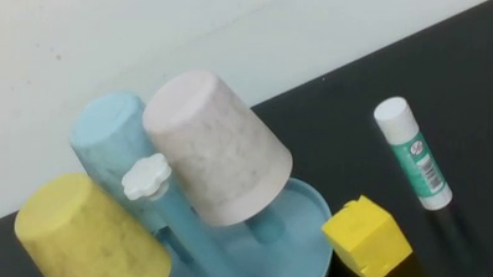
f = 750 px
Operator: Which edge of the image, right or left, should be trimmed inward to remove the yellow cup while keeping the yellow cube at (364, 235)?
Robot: left
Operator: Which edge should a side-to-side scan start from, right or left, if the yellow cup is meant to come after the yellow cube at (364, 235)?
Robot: right
